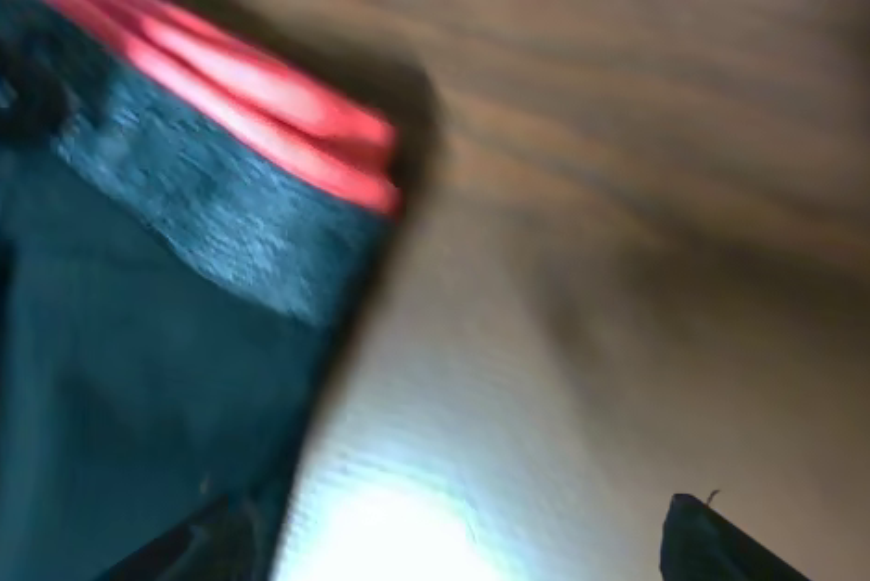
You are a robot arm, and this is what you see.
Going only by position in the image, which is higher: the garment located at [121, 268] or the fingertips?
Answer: The garment located at [121, 268] is higher in the image.
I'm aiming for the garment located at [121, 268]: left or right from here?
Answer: For the garment located at [121, 268], it's left.
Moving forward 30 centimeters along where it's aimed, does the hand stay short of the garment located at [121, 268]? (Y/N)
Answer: N
